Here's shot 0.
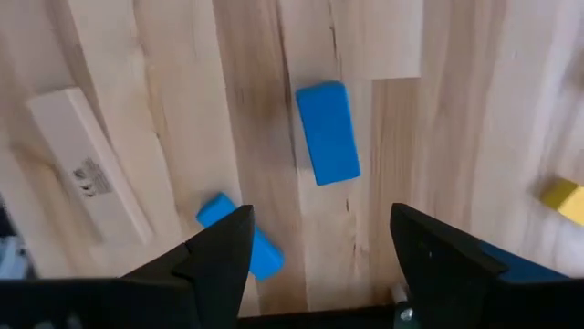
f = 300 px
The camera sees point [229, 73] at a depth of 0.20 m.
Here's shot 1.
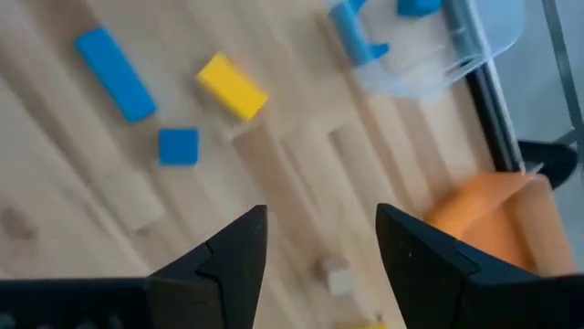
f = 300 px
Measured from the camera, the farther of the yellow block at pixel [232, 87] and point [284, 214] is point [284, 214].
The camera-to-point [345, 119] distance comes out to 0.32 m.
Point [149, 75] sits 0.27 m from the camera.
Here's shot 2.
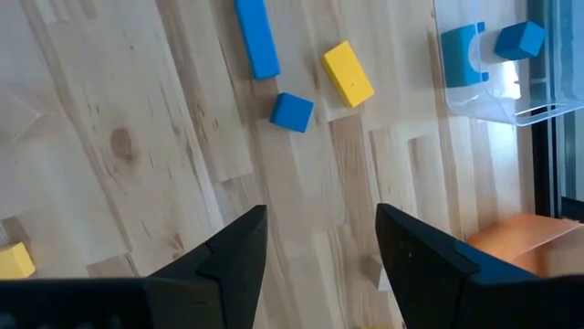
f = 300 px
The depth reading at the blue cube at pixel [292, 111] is 0.28 m.
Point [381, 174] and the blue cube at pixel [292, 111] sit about 0.14 m from each other.
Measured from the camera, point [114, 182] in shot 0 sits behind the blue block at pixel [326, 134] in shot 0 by 0.03 m.
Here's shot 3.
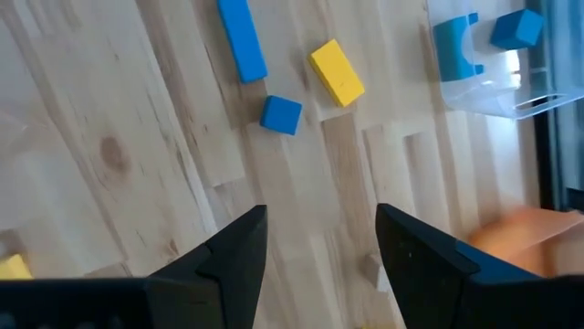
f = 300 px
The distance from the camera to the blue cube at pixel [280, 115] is 0.27 m.
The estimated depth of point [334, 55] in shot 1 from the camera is 0.31 m.
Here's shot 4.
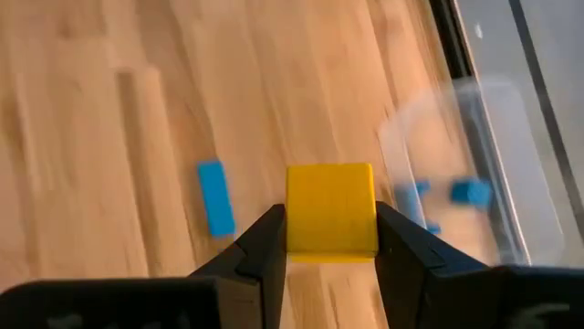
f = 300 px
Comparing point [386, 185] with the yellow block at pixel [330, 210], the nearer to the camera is the yellow block at pixel [330, 210].
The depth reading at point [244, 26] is 0.35 m.
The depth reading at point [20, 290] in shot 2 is 0.04 m.
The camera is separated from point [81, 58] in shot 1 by 0.25 m.
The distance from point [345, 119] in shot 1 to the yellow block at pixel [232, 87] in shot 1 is 0.12 m.
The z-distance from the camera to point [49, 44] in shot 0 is 0.19 m.
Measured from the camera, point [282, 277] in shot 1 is 0.33 m away.
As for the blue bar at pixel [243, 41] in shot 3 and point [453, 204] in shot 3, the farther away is point [453, 204] in shot 3.
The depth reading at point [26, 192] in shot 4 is 0.28 m.
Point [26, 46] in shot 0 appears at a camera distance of 0.19 m.
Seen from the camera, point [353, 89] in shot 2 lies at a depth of 0.30 m.
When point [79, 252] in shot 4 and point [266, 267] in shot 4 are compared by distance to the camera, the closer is point [266, 267] in shot 4.
